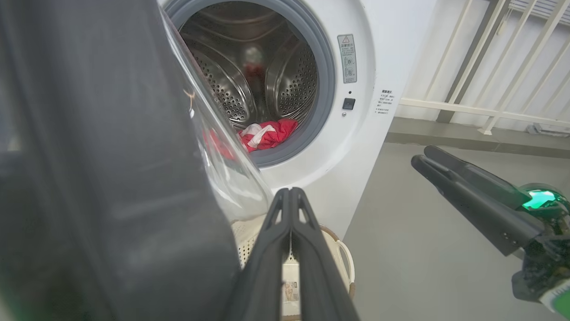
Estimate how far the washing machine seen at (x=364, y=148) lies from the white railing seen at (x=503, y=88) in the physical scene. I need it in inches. ~62.7 in
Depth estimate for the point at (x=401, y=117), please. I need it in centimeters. About 162.3 cm.
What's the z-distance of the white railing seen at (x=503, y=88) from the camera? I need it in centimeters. 138.6 cm, roughly.
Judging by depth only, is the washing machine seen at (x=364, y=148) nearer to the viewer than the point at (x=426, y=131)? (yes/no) Yes.
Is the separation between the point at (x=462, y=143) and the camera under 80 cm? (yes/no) No.
